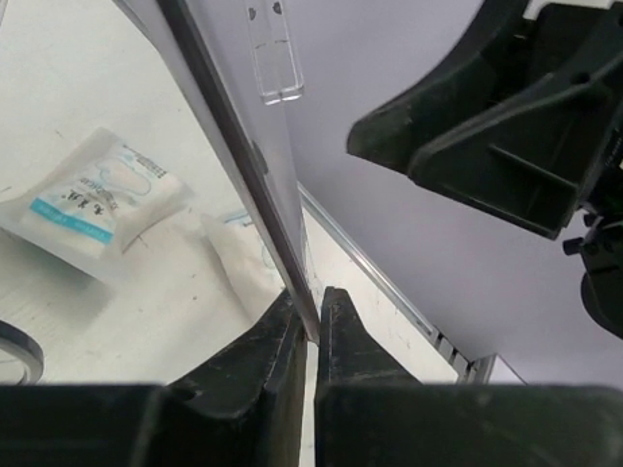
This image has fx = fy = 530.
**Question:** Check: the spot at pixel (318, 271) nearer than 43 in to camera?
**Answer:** Yes.

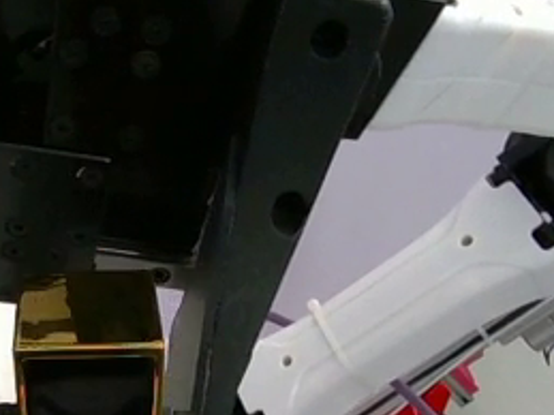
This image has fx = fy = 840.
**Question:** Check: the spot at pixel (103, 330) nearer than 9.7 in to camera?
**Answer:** Yes.

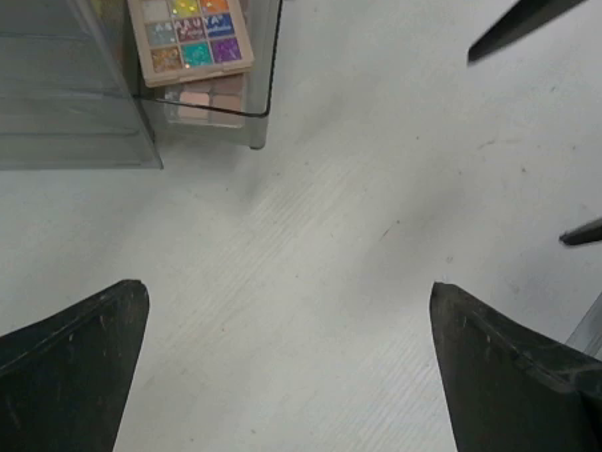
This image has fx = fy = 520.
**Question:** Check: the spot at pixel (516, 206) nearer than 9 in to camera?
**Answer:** No.

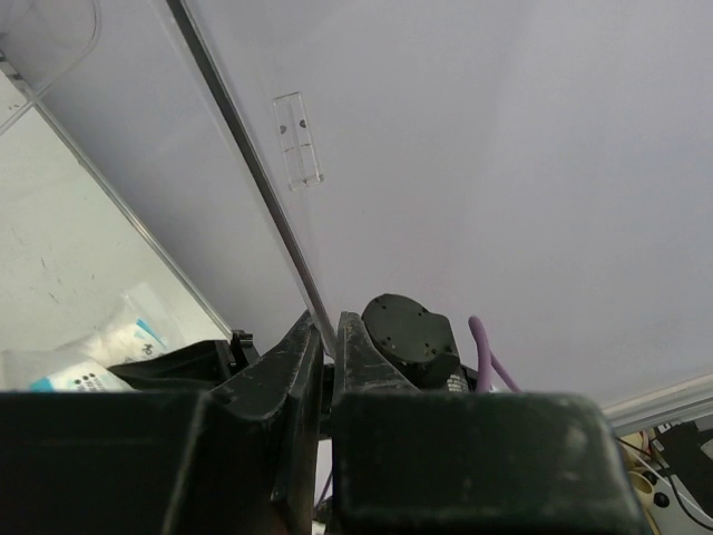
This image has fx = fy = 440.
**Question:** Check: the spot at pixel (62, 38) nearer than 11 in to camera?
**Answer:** No.

